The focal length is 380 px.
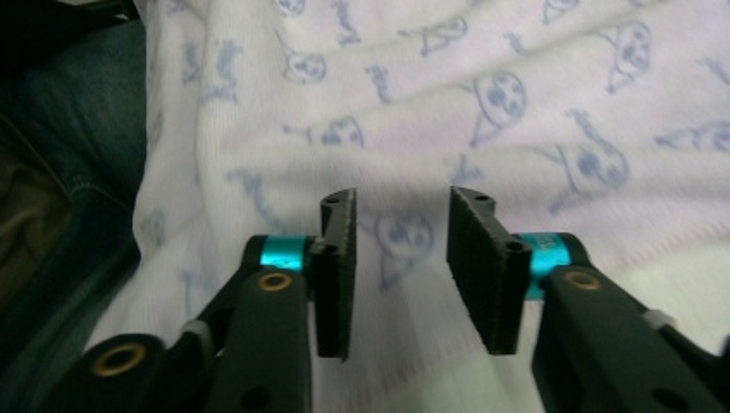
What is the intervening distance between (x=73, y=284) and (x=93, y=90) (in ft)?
0.52

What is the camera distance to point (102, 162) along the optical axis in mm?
288

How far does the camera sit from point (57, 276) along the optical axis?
0.24 meters

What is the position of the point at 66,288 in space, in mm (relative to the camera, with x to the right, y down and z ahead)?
(-193, 53, 240)

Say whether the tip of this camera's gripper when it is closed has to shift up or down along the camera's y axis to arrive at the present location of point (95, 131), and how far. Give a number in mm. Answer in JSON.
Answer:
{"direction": "up", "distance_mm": 65}

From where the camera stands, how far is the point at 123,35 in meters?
0.32

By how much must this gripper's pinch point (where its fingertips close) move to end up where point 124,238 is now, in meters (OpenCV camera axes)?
(-0.184, 0.017, 0.160)

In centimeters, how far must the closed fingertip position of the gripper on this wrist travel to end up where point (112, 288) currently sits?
24.0

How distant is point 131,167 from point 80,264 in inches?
3.28

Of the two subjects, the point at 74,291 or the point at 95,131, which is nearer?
the point at 74,291

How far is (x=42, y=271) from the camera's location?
231 mm

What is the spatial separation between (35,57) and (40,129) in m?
0.09

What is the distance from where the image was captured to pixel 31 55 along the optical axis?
0.31m

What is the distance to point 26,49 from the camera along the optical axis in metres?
0.31

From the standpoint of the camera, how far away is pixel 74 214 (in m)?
0.25

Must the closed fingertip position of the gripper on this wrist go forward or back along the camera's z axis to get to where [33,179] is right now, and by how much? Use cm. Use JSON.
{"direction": "forward", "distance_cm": 13.2}

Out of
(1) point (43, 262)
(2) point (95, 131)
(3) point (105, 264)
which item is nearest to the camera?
(1) point (43, 262)

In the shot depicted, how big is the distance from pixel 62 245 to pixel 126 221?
43 mm

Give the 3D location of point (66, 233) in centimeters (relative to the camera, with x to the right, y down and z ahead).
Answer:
(-19.6, 1.8, 24.4)

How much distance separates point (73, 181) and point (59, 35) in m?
0.15

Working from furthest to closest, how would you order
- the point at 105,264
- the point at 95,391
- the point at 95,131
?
1. the point at 95,131
2. the point at 105,264
3. the point at 95,391

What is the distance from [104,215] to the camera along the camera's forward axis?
26.4 cm

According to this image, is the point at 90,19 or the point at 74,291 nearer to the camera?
the point at 74,291

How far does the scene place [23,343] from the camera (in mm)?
217

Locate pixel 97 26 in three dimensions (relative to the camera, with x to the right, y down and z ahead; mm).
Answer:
(-239, -160, 332)

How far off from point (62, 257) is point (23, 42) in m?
0.20

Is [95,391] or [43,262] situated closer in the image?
[95,391]
